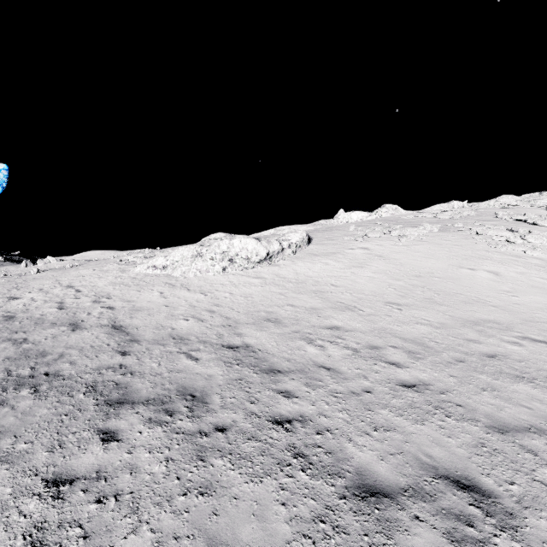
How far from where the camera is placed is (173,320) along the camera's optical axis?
12.7 m

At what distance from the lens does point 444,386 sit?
801 cm

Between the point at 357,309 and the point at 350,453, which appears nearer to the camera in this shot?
the point at 350,453

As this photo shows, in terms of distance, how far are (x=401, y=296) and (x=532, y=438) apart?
9.42 meters

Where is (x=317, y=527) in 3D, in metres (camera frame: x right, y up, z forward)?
(0.66, -3.80, 4.08)

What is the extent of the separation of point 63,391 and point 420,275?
18.8 m

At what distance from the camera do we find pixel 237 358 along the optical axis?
921 cm

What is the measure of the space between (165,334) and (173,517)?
25.4 feet

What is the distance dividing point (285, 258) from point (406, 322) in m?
12.6

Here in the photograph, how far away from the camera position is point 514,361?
9352mm

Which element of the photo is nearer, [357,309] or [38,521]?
[38,521]

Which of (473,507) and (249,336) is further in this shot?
(249,336)

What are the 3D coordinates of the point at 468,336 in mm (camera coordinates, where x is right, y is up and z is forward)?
(7938, -2553, 11117)

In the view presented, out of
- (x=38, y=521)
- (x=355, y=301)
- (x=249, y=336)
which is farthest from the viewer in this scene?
(x=355, y=301)

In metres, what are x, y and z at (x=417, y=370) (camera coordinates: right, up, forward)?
(4.61, -3.11, 8.76)

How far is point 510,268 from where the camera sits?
18219mm

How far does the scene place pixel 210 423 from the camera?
20.1 feet

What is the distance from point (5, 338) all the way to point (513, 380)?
18004 millimetres

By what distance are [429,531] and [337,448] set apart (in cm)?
185

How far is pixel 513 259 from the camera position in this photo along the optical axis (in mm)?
19578

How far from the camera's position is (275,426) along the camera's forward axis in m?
6.14

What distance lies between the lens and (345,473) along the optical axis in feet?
16.6

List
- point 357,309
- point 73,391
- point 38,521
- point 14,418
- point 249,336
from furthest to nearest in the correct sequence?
point 357,309 > point 249,336 > point 73,391 > point 14,418 > point 38,521
